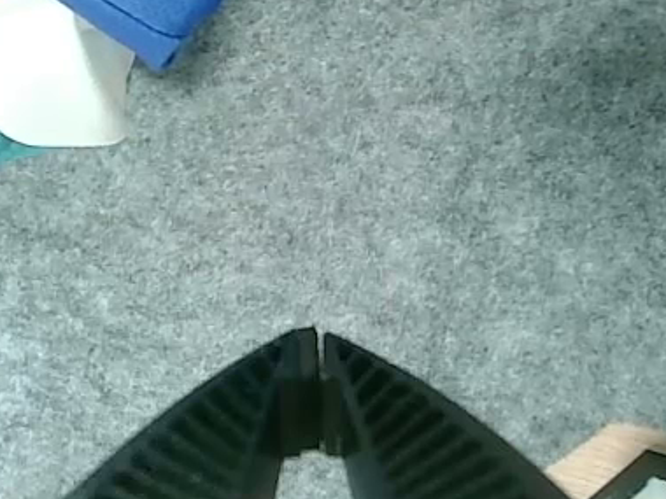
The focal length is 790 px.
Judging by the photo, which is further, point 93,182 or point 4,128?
point 93,182

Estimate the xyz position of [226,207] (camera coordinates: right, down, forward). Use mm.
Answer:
(-31, -12, 229)

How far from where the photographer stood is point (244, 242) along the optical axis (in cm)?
23.0

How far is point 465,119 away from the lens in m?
0.207

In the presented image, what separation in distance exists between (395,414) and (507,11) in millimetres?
126

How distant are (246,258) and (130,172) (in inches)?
1.67

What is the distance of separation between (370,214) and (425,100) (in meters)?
0.035

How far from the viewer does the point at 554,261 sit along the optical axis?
0.209 metres

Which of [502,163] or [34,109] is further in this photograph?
[502,163]

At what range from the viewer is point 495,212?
0.691 ft

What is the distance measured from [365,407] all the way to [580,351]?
115 mm

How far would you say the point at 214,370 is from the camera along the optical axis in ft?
0.792

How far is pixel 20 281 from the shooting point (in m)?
0.250

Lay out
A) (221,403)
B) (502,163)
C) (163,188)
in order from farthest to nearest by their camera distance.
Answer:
(163,188) > (502,163) > (221,403)

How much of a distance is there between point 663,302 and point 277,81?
0.118 m

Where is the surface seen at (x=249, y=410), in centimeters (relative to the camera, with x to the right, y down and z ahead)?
(-1.2, 2.3, 11.4)

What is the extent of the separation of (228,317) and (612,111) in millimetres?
122

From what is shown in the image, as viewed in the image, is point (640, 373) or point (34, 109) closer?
point (34, 109)

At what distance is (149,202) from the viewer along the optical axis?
0.235m

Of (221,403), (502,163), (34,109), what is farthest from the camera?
(502,163)

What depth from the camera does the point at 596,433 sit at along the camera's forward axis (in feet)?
0.706

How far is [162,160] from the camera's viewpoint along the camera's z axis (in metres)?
0.231

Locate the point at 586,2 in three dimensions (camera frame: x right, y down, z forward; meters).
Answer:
(0.063, -0.062, 0.194)
